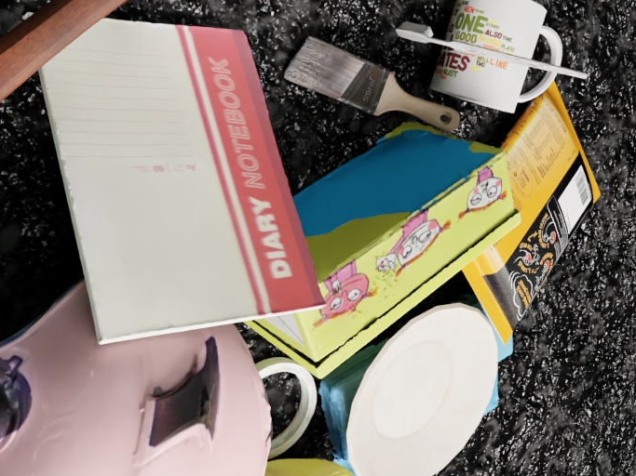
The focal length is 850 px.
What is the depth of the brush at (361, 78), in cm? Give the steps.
Edges: (292, 57), (458, 124)
Actual size across the line of sight ≈ 14.1 cm
Apparent size = sqrt((458 - 292)^2 + (124 - 57)^2) = 179 px
Depth = focal length * actual size / apparent size = 850 * 14.1 / 179 = 67.0 cm
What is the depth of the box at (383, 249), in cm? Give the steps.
Edges: (257, 333), (495, 146)
Actual size across the line of sight ≈ 23.9 cm
Apparent size = sqrt((495 - 257)^2 + (333 - 146)^2) = 303 px
Depth = focal length * actual size / apparent size = 850 * 23.9 / 303 = 67.0 cm
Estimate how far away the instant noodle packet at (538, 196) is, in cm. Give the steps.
Edges: (555, 85), (503, 338)
Actual size across the line of sight ≈ 25.2 cm
Apparent size = sqrt((555 - 503)^2 + (338 - 85)^2) = 258 px
Depth = focal length * actual size / apparent size = 850 * 25.2 / 258 = 83.0 cm
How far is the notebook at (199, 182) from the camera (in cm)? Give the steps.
Edges: (132, 21), (201, 329)
Actual size across the line of sight ≈ 19.8 cm
Apparent size = sqrt((201 - 132)^2 + (329 - 21)^2) = 316 px
Depth = focal length * actual size / apparent size = 850 * 19.8 / 316 = 53.3 cm
